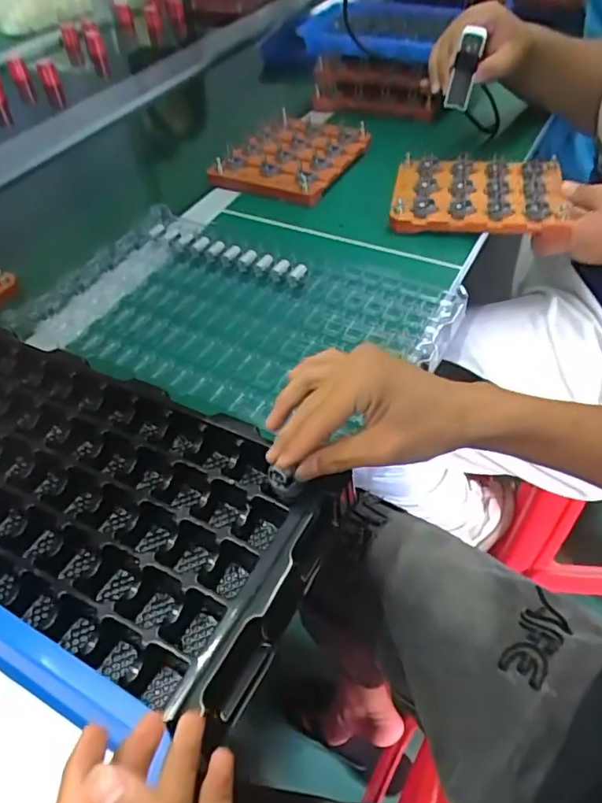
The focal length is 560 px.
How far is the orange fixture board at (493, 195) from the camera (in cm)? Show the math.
Opposite edges: (389, 210), (575, 210)
Physical span ~ 21.5 cm
Span in pixels = 575 - 389 = 186 px
Depth = focal length * physical span / span in pixels = 560 * 21.5 / 186 = 64.7 cm
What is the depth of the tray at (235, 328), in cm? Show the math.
Opposite edges: (6, 322), (464, 290)
Physical span ~ 43.5 cm
Span in pixels = sqrt((464 - 6)**2 + (322 - 290)**2) = 459 px
Depth = focal length * physical span / span in pixels = 560 * 43.5 / 459 = 53.1 cm
